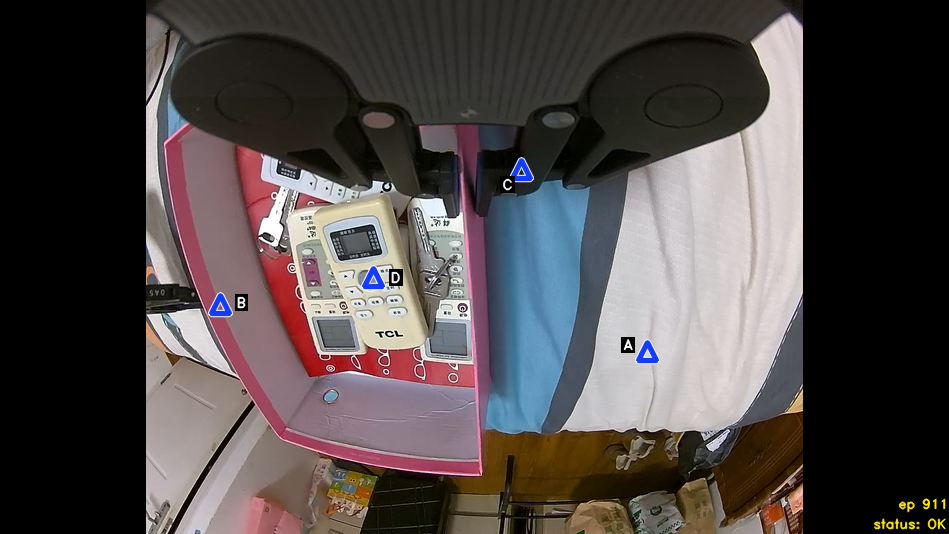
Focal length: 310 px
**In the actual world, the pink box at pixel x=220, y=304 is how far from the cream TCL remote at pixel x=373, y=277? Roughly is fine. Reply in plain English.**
A straight line from the pink box at pixel x=220, y=304 to the cream TCL remote at pixel x=373, y=277 would be 0.14m long.

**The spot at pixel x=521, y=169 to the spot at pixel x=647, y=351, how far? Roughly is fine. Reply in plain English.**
The actual distance between the spot at pixel x=521, y=169 and the spot at pixel x=647, y=351 is close to 0.27m.

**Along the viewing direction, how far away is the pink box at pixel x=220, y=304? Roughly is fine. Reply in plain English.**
Measured from the camera, the pink box at pixel x=220, y=304 is 0.19m away.

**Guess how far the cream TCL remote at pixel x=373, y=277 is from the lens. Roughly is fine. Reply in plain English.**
The cream TCL remote at pixel x=373, y=277 has a depth from the camera of 0.21m.

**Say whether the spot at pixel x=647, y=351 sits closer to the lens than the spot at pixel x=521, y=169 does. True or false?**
false

